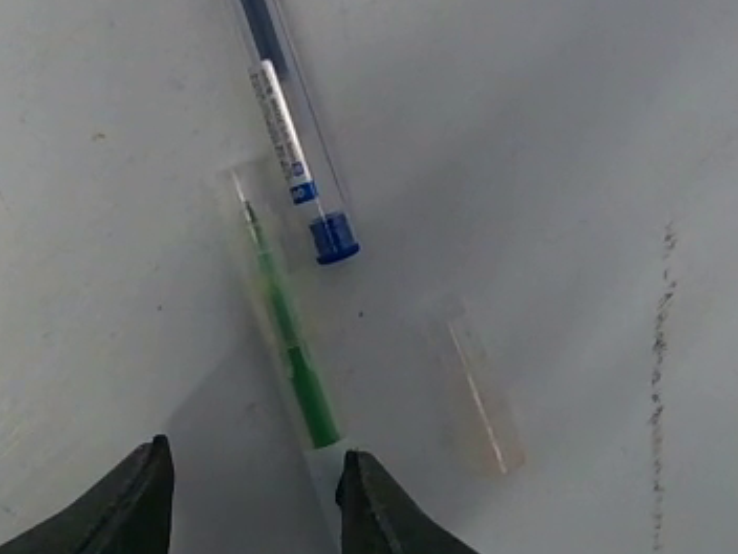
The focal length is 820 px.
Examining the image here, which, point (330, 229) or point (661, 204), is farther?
point (661, 204)

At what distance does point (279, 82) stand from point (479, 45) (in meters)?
0.039

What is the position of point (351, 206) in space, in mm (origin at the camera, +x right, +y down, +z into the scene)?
(-4, -13, 156)

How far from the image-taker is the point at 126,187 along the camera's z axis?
5.71 inches

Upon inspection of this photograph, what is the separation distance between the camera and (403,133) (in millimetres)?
158

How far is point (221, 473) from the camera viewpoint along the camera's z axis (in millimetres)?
152

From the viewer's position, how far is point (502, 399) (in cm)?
16.6

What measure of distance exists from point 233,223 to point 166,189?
1.3cm

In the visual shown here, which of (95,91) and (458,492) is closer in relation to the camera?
(95,91)

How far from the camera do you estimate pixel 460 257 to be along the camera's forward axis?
16.2cm

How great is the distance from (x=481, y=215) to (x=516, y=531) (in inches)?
2.57

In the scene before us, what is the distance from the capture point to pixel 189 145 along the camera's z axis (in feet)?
0.484

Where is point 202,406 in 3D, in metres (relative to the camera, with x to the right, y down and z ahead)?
(-0.031, 0.024, 0.150)

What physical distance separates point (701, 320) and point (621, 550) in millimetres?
51

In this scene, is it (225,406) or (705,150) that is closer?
(225,406)

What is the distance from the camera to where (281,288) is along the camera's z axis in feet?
0.503

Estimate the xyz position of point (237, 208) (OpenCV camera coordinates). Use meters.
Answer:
(-0.024, -0.012, 0.150)

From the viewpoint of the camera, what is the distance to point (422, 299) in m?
0.161

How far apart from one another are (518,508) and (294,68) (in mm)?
97

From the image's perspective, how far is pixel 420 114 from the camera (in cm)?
15.9

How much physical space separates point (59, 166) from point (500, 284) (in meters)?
0.085
